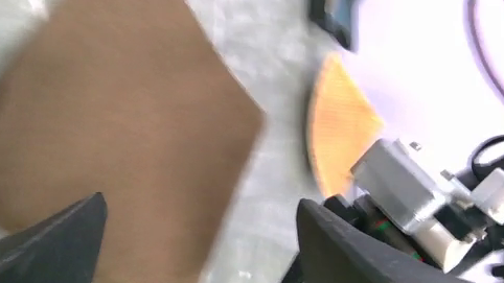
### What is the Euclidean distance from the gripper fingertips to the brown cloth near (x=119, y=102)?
I estimate 0.174 m.

